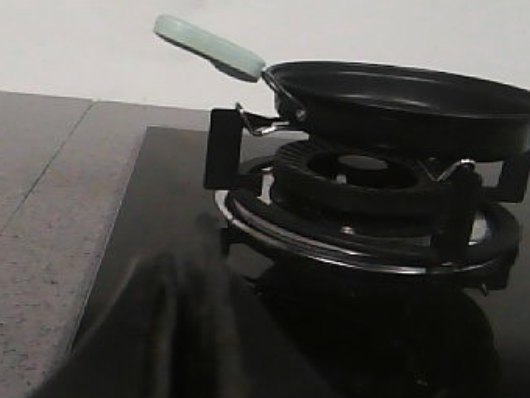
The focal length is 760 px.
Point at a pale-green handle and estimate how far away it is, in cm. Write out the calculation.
Position in the image: (208, 46)
Opposite edges: (157, 22), (261, 74)
Size in the image = √((261 - 157)² + (74 - 22)²) = 116 px
Real size ≈ 6.4 cm
Depth = focal length · real size / size in the image = 760 · 6.4 / 116 = 41.9 cm
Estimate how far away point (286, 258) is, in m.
0.413
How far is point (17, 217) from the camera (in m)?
0.448
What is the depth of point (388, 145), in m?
0.398
